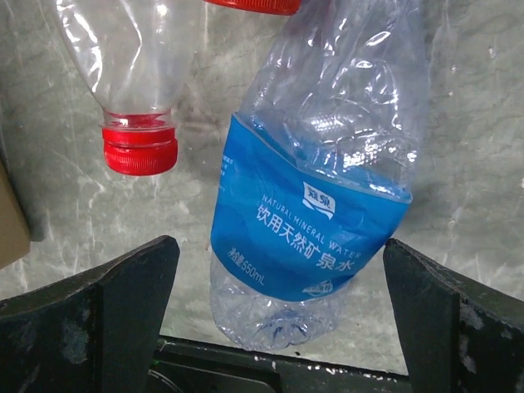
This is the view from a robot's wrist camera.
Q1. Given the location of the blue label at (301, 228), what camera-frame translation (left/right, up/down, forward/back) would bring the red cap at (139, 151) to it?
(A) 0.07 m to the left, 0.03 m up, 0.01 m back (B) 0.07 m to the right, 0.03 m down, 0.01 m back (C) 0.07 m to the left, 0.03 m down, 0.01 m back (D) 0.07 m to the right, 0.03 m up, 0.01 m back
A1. (B) 0.07 m to the right, 0.03 m down, 0.01 m back

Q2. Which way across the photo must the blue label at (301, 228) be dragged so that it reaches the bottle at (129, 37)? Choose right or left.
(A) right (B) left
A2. (B) left

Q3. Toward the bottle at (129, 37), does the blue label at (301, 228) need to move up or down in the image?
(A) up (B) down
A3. (A) up

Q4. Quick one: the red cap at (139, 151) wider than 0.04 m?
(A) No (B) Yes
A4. (A) No

